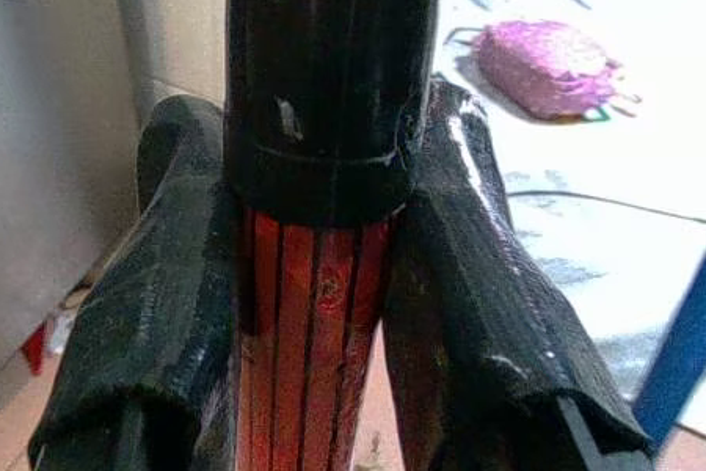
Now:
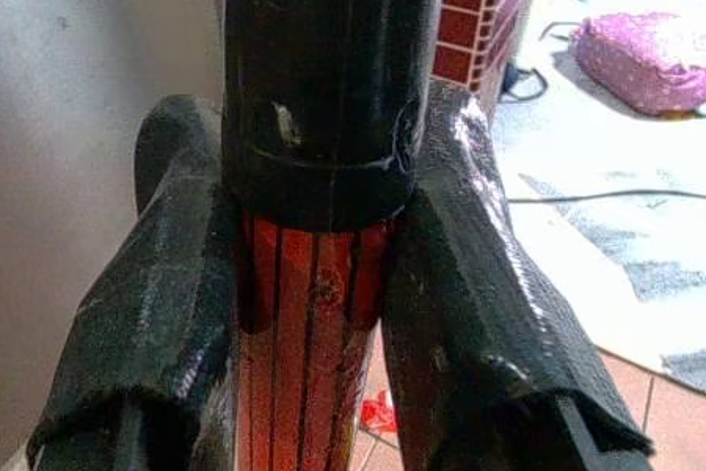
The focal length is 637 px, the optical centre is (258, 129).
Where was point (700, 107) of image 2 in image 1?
[586, 112]
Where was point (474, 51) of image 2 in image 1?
hidden
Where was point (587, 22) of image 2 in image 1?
[488, 29]
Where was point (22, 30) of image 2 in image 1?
out of view
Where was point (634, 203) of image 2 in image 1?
[528, 203]
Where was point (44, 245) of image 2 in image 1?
out of view
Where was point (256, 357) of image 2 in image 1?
on the gripper
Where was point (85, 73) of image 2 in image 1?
out of view
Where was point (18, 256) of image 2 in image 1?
out of view
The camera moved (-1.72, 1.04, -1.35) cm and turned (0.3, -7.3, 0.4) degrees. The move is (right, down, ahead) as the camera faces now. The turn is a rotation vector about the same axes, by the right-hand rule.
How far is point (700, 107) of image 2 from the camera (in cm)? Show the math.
Match in image 1: (586, 112)
Lens distortion: small
Without the rotation = (586, 112) rotated by (-0.3, 7.3, -0.4) degrees = (696, 111)
Parallax in x = 696 − 700 = -4 px, too small to triangulate
Estimated depth ≈ 124.7 cm
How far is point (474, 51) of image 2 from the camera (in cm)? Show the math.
Match in image 1: hidden, so can't triangulate
Estimated depth ≈ 74.6 cm
